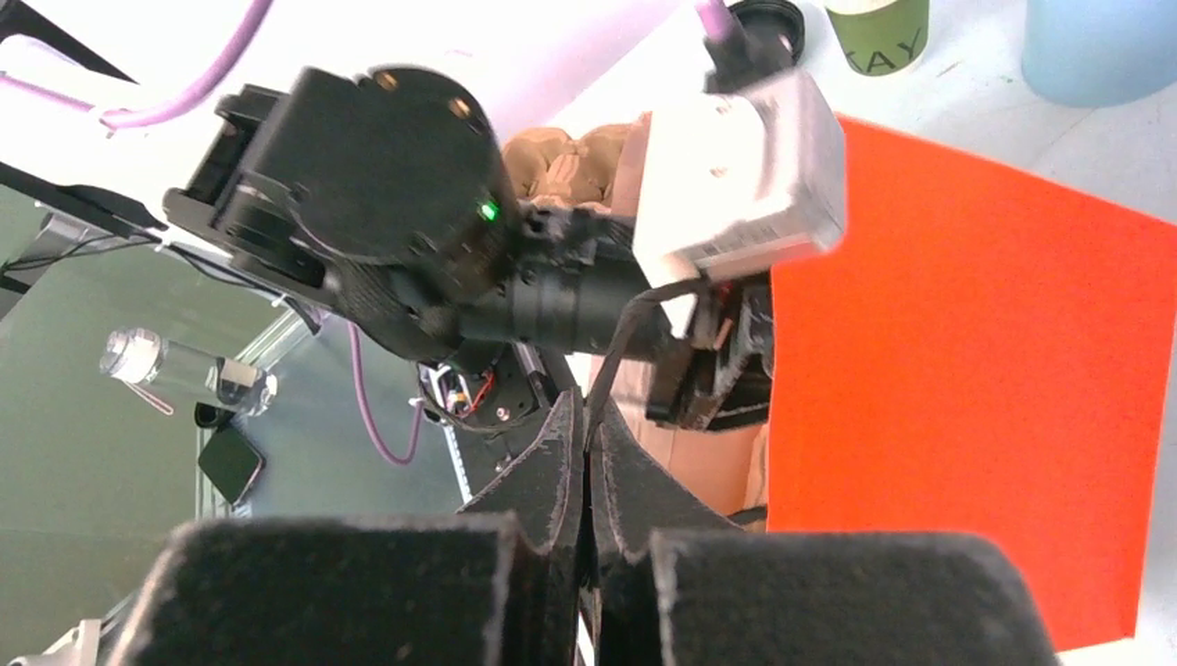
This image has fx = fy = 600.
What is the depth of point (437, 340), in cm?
22.7
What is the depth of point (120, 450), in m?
0.91
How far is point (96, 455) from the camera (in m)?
0.89
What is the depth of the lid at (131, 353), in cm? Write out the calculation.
Actual span ≈ 6.8 cm
Endpoints: (122, 381), (141, 327)
Span in the image = √((141 - 122)² + (381 - 327)²) = 57 px
Depth = focal length · actual span / span in the image = 600 · 6.8 / 57 = 71.6 cm
